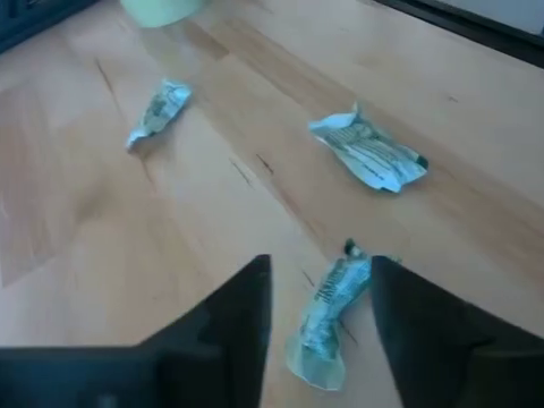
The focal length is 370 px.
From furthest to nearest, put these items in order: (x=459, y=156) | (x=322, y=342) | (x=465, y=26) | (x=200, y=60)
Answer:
(x=200, y=60) > (x=465, y=26) > (x=459, y=156) > (x=322, y=342)

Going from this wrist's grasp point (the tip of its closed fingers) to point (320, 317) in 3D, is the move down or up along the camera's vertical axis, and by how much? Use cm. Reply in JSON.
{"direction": "down", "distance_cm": 1.9}

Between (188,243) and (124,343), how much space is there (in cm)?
4.9

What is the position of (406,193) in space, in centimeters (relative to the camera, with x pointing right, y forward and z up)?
(5.7, 15.4, 0.5)

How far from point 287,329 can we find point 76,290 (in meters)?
0.10

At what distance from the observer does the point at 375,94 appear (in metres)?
0.20

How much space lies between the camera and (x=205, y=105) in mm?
230

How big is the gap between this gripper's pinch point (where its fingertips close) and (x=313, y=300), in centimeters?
2.6

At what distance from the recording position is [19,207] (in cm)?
21.9

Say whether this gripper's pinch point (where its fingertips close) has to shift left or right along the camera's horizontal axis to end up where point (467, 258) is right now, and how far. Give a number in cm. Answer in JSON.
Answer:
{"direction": "right", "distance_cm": 5.7}

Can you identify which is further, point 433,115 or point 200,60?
point 200,60

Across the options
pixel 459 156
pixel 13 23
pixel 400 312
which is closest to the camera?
pixel 400 312

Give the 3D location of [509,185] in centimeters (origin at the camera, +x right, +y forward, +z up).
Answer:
(9.6, 14.3, 0.8)

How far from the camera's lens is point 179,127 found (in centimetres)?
22.4

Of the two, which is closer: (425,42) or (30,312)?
(30,312)

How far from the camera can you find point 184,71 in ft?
0.85

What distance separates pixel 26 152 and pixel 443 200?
25.9 cm

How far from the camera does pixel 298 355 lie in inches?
4.91

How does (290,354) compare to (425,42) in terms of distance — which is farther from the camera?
(425,42)

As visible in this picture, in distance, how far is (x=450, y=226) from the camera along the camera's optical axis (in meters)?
0.14

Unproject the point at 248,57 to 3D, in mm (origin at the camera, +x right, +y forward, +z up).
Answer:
(-15, 249, 99)

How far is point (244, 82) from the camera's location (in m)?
0.23

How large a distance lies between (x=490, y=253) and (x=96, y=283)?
16.6 centimetres

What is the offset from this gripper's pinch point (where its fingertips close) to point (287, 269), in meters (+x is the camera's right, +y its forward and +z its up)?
(-0.009, 0.040, -0.006)

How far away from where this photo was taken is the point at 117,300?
0.16m

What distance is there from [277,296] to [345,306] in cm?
2.8

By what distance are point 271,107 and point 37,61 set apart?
9.70 inches
